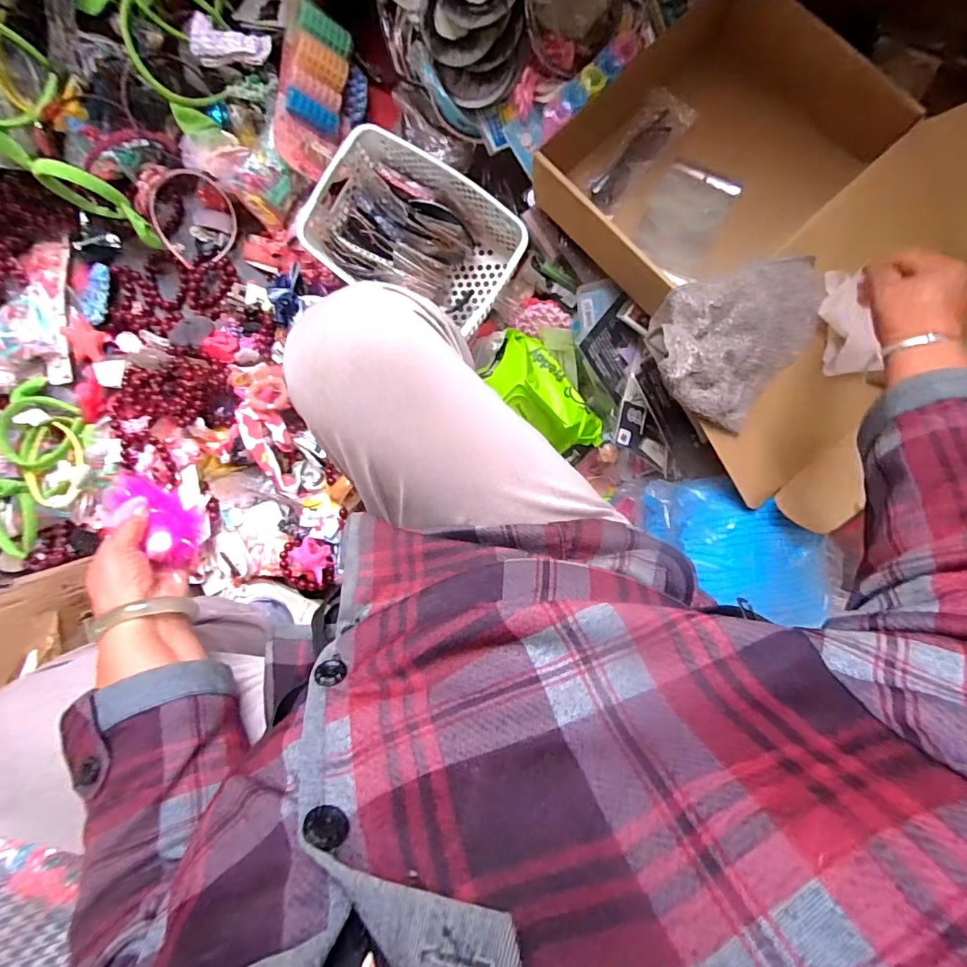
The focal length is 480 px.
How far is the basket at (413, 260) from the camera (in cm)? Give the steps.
Endpoints: (320, 177), (503, 290)
Actual size ≈ 31.8 cm
Size in pixels = √((503 − 320)² + (290 − 177)²) = 215 px
Depth = focal length × actual size / size in pixels = 480 × 31.8 / 215 = 71.0 cm
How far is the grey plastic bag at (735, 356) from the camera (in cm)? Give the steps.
Endpoints: (808, 257), (687, 412)
Actual size ≈ 20.9 cm
Size in pixels = √((808 − 687)² + (412 − 257)²) = 197 px
Depth = focal length × actual size / size in pixels = 480 × 20.9 / 197 = 50.9 cm
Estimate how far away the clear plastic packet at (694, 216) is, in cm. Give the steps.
Endpoints: (723, 177), (669, 279)
Actual size ≈ 14.5 cm
Size in pixels = √((723 − 669)² + (279 − 177)²) = 115 px
Depth = focal length × actual size / size in pixels = 480 × 14.5 / 115 = 60.5 cm
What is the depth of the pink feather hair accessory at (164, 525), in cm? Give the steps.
Endpoints: (105, 490), (199, 558)
Actual size ≈ 11.4 cm
Size in pixels = √((199 − 105)² + (558 − 490)²) = 116 px
Depth = focal length × actual size / size in pixels = 480 × 11.4 / 116 = 47.2 cm
